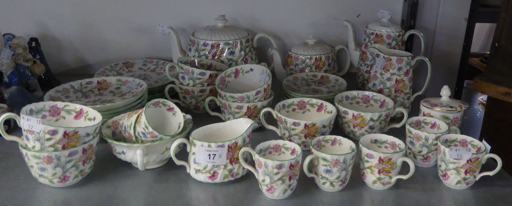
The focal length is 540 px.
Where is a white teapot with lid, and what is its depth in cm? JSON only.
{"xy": [219, 44], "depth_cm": 95.9}
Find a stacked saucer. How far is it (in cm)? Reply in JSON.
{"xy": [103, 94], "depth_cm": 92.6}
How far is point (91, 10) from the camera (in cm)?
105.3
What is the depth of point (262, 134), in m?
0.878
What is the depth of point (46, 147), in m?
0.716
